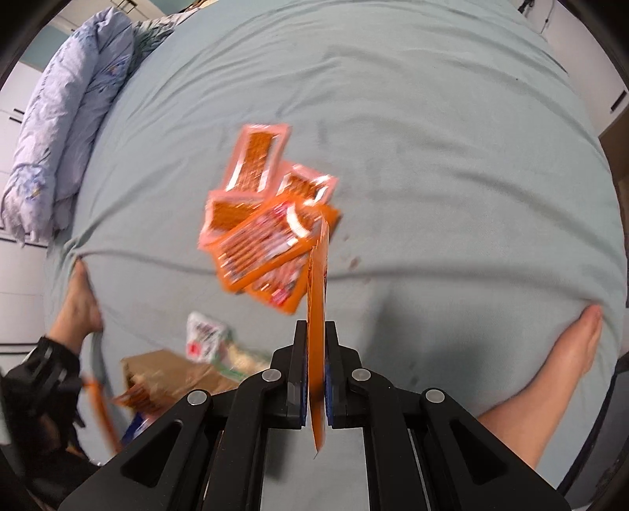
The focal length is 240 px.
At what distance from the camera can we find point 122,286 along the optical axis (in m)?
0.309

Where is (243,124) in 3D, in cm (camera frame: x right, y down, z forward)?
(-9.8, -19.6, 28.6)

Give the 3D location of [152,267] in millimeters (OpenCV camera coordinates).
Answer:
(-230, 2, 292)

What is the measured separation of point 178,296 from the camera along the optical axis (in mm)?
271

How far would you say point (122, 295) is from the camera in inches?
12.09

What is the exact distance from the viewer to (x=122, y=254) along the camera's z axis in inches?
12.49

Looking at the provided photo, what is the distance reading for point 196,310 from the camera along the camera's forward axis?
26.0 cm

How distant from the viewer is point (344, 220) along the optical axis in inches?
9.23

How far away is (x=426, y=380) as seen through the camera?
197 millimetres

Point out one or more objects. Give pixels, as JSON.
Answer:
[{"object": "rolled lilac quilt", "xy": [66, 117]}, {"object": "orange-pink packet", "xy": [316, 373]}, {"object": "light blue-green sheet", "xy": [393, 117]}]

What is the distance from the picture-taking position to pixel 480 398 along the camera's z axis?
0.588ft
